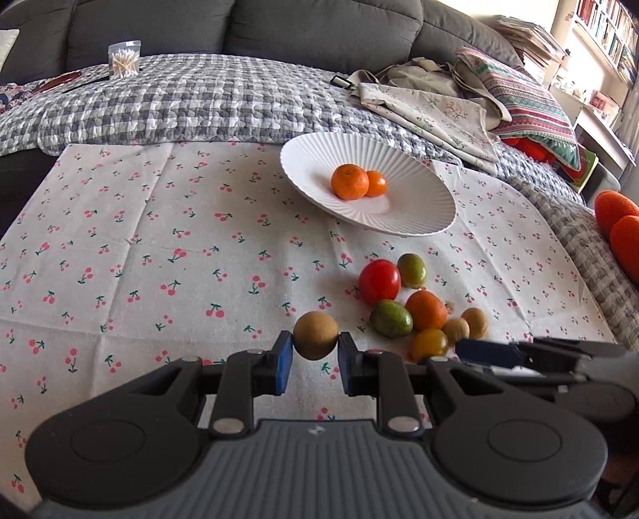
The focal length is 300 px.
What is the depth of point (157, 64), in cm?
53.1
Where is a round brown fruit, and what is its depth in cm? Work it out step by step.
Pixel: (316, 330)
Opposite edges: (305, 358), (324, 313)
Apparent span = sqrt((324 - 305)**2 + (358 - 313)**2) = 49 px
True span ~ 2.5 cm
Distance = focal length * true span / apparent span = 300 * 2.5 / 49 = 15.3 cm
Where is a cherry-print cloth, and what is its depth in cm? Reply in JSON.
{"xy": [140, 258], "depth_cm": 22.9}
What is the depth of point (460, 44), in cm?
73.9
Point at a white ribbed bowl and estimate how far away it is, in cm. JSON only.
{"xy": [418, 204], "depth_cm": 34.2}
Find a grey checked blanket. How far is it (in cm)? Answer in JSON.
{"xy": [183, 96], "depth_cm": 36.0}
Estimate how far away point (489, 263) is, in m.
0.328
